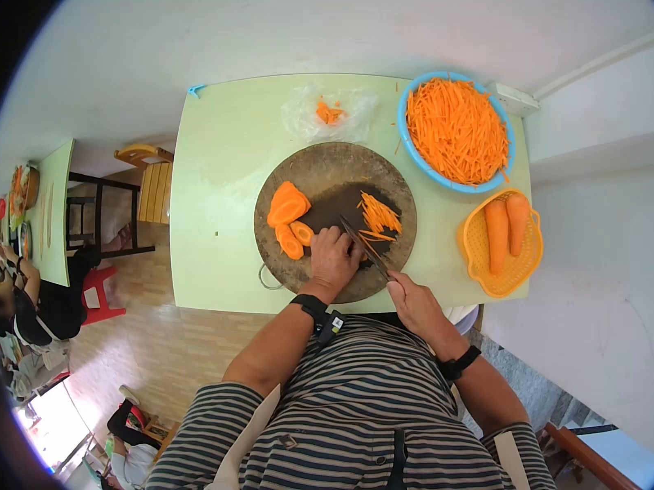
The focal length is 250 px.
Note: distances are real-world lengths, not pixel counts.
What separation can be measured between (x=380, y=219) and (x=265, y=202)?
0.24 m

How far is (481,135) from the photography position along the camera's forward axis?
384 mm

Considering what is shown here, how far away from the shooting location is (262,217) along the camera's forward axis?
1.654ft

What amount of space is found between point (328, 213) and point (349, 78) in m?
0.32

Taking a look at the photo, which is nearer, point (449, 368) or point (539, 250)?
point (449, 368)

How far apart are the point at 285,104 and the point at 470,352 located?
598mm

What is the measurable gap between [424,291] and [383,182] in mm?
240

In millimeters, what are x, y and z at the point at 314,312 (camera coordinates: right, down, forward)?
(-22, 112, 410)

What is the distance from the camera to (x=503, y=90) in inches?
16.69

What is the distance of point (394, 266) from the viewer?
0.51 m

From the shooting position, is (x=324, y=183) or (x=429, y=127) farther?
(x=324, y=183)

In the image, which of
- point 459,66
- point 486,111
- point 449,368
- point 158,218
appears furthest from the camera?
point 158,218

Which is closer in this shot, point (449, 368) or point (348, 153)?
point (449, 368)

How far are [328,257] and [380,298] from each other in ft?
0.67

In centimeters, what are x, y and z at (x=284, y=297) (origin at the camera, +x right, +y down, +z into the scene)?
(-9.3, 11.3, 52.9)

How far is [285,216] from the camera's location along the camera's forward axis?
1.603 feet

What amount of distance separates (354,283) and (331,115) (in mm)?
375

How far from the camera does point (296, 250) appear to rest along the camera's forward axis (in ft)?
1.63

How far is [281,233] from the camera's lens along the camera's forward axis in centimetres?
48.8

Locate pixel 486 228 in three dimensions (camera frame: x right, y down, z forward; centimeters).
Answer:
(38.9, -3.9, 52.9)

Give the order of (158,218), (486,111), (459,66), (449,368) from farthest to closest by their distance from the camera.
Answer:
(158,218) → (459,66) → (486,111) → (449,368)

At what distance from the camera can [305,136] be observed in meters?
0.49

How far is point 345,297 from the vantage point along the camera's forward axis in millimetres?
501
